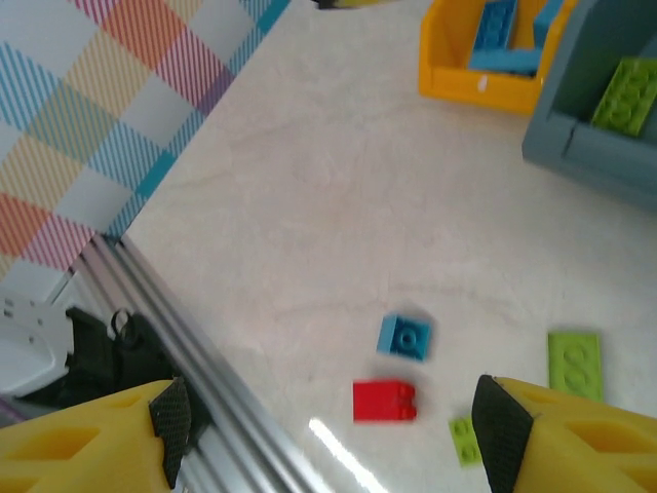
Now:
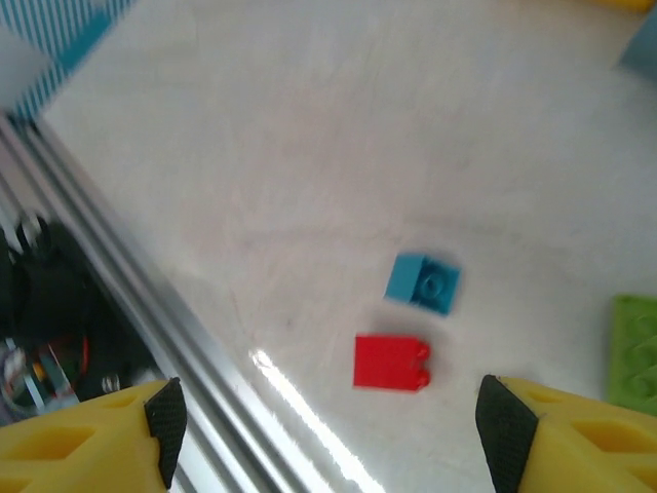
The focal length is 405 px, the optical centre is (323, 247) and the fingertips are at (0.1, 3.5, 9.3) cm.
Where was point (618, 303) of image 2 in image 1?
[553, 340]
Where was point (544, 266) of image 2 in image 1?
[495, 315]
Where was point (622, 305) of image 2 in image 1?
[556, 341]
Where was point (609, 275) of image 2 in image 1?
[545, 318]
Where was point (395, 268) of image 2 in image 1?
[382, 327]
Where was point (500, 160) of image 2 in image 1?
[455, 236]
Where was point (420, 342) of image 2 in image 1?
[406, 385]
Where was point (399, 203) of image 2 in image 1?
[384, 277]
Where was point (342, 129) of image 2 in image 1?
[340, 224]
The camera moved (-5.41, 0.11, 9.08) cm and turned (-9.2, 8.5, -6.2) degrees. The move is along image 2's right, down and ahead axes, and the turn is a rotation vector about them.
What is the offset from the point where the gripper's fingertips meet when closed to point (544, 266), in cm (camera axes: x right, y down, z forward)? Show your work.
Same point in image 1: (495, 315)
Lens distortion: small
Without the rotation = (495, 315) rotated by (9.2, -8.5, 6.2) degrees = (421, 262)
Shift in x = 421 - 544 = -123 px
Pixels from centre = 421 - 323 = 98 px
Depth = (focal length * move right - pixels from centre * move ahead) / shift = (405 * (-5.41) - 98 * 9.08) / (-123) = (-2191.05 - 889.84) / (-123) = -3080.89 / (-123) = 25.0 cm
Right of the camera ≈ 13.8 cm
Down from the camera ≈ 1.2 cm
Offset = (right, down, depth) - fingertips = (13.8, 1.2, 25.0) - (0.1, 3.5, 9.3) = (13.7, -2.3, 15.7) cm
Between the fingers? no
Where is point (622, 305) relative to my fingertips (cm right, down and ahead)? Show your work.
Same point in image 1: (556, 341)
Lens distortion: small
Without the rotation = (556, 341) rotated by (9.2, -8.5, 6.2) degrees = (470, 290)
Shift in x = 470 - 622 = -152 px
Pixels from centre = 470 - 323 = 147 px
Depth = (focal length * move right - pixels from centre * move ahead) / shift = (405 * (-5.41) - 147 * 9.08) / (-152) = (-2191.05 - 1334.76) / (-152) = -3525.81 / (-152) = 23.2 cm
Right of the camera ≈ 17.4 cm
Down from the camera ≈ 3.3 cm
Offset = (right, down, depth) - fingertips = (17.4, 3.3, 23.2) - (0.1, 3.5, 9.3) = (17.3, -0.2, 13.9) cm
Between the fingers? no
